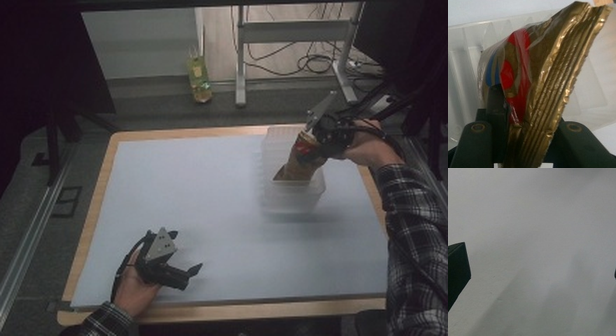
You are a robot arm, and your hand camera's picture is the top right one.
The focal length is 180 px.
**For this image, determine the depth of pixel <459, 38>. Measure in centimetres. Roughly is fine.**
21

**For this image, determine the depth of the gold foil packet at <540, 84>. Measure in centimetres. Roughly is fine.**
7

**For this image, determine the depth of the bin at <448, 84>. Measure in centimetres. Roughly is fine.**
23

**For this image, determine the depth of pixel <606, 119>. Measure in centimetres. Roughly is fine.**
21

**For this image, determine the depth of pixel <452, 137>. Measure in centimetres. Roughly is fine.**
22

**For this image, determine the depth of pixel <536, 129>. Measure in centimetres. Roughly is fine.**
7

